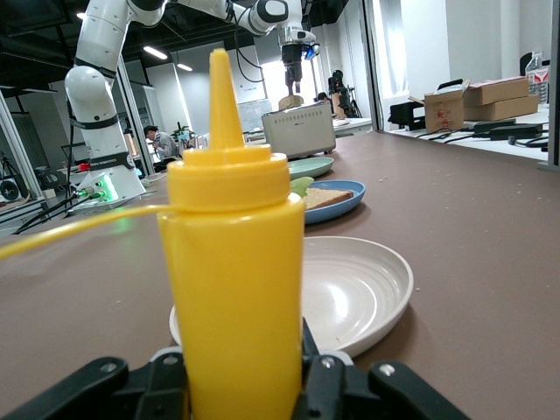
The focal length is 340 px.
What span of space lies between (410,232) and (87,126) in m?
0.976

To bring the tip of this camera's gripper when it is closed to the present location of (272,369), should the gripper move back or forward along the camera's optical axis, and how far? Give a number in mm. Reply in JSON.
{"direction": "back", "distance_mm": 60}

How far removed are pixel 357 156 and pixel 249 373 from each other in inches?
38.57

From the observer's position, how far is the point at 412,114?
1487mm

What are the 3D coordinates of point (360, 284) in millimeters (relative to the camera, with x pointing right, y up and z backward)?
(69, -65, -298)

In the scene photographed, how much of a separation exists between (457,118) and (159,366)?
53.80 inches

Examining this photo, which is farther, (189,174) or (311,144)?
(311,144)

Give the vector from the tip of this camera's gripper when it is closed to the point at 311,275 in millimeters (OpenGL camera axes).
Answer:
(39, -3, -169)

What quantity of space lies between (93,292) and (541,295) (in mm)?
452

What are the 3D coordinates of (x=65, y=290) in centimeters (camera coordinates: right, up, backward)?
(-27.8, -10.2, -42.9)

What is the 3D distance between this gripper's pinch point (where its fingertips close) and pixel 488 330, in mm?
159

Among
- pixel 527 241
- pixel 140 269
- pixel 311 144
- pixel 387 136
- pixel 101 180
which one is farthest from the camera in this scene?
pixel 387 136

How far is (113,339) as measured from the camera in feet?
0.985

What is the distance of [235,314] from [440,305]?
0.707ft

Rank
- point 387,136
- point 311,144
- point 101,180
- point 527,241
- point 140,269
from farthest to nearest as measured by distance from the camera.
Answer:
point 387,136 → point 311,144 → point 101,180 → point 140,269 → point 527,241

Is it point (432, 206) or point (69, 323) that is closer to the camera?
point (69, 323)

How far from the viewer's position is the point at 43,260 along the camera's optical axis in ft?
1.920

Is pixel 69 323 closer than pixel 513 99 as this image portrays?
Yes

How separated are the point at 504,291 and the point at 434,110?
3.858ft

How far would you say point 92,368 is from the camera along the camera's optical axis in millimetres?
110

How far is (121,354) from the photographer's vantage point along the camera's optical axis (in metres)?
0.275

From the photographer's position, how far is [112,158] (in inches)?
40.64

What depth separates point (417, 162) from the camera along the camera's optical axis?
30.43 inches

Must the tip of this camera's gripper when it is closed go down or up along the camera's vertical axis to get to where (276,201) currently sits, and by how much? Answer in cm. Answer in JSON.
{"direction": "up", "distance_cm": 6.2}

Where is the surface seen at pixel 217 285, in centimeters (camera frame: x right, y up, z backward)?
(-1.7, -2.0, -9.0)

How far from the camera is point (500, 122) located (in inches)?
40.04

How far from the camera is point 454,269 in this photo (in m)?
0.303
